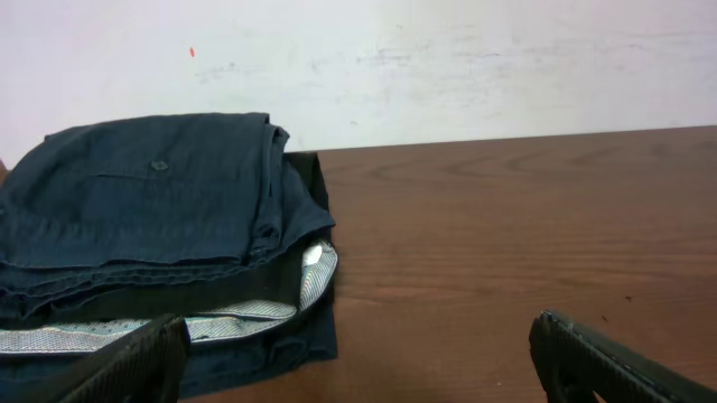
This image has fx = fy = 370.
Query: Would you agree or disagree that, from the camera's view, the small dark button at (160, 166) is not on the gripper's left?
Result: Disagree
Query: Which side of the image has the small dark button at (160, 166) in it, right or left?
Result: Left
